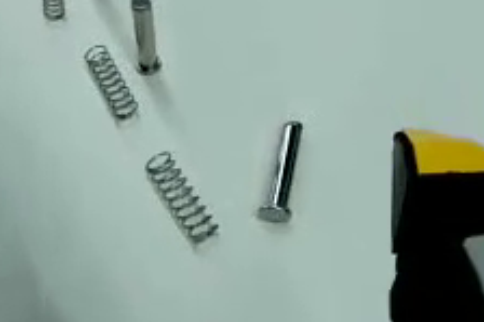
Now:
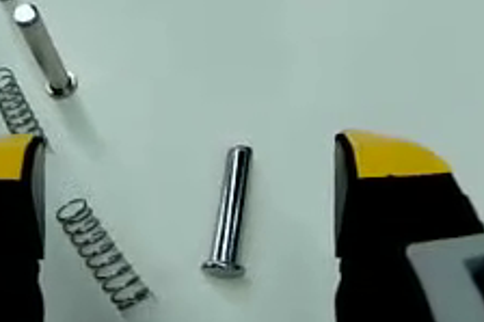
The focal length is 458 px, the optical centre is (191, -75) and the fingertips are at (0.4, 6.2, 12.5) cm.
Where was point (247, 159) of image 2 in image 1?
[298, 132]
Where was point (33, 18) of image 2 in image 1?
[146, 5]
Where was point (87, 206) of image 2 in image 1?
[171, 158]
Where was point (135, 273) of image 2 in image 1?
[207, 213]
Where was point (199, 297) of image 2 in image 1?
[255, 236]
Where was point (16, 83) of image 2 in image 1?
[111, 58]
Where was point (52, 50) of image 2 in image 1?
[151, 34]
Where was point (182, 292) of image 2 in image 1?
[241, 232]
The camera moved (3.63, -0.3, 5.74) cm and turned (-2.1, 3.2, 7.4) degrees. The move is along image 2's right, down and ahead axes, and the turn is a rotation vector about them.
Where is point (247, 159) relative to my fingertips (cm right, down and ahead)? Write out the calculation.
Match in image 1: (298, 132)
Lens distortion: noticeable, but triangulation still works here
Corrected for the turn = (298, 132) rotated by (2.1, -3.2, -7.4) degrees = (294, 96)
Disparity in y = 96 - 159 = -63 px
Pixels from centre = 96 - (-75) = 171 px
Depth = (focal length * move down - pixels from centre * move ahead) / disparity = (458 * (-0.3) - 171 * 5.74) / (-63) = (-137.4 - 981.54) / (-63) = -1118.94 / (-63) = 17.8 cm
Right of the camera ≈ 2.4 cm
Down from the camera ≈ 10.1 cm
From the fingertips = (right, down, depth) - fingertips = (2.4, 10.1, 17.8) - (0.4, 6.2, 12.5) = (2.0, 3.9, 5.3) cm
If I closed now, would that point be between the fingertips? no
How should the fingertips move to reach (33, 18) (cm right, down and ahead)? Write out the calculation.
Match in image 1: (146, 5)
Lens distortion: too large to triangulate
Depth by eye ≈ 18.8 cm
Right of the camera ≈ -6.9 cm
Down from the camera ≈ 4.0 cm
From the fingertips = (right, down, depth) - fingertips = (-6.9, 4.0, 18.8) - (0.4, 6.2, 12.5) = (-7.3, -2.2, 6.3) cm
If I closed now, would that point be between the fingertips? no
